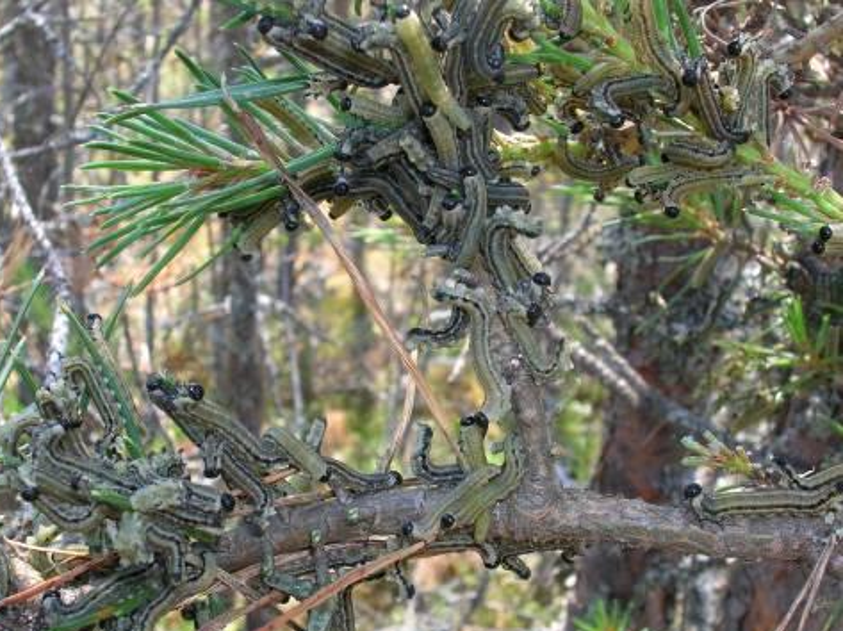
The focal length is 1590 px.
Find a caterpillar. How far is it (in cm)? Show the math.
Position in the image: (478, 337)
Edge pixels: (457, 270), (501, 414)
Apparent span = sqrt((501 - 457)^2 + (414 - 270)^2) = 151 px
Real span: about 2.3 cm
Depth = focal length * real span / apparent span = 1590 * 2.3 / 151 = 24.2 cm
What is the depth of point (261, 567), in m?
0.24
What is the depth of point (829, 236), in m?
0.25
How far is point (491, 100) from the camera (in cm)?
24.5
